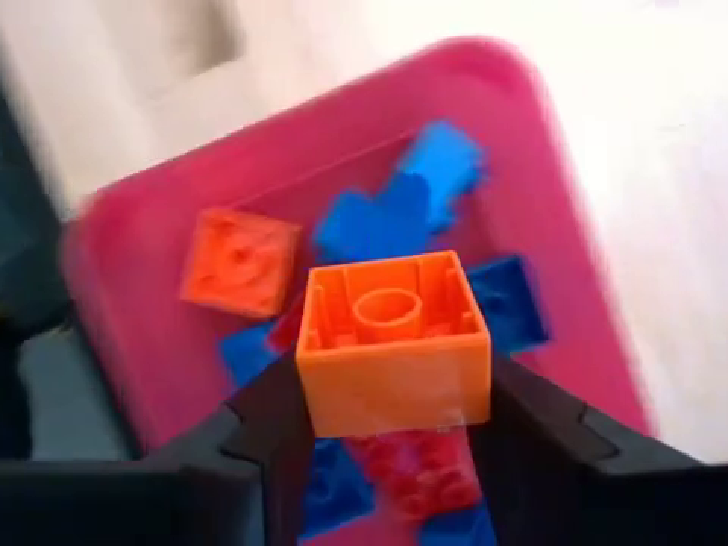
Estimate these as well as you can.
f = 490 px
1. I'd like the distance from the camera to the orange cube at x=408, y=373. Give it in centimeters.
7.9 centimeters.
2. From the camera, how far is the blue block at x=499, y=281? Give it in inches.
6.3 inches.
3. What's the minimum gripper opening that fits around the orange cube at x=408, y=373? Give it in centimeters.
3.1 centimeters.
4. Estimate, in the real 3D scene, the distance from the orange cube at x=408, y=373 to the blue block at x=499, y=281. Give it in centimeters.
9.3 centimeters.
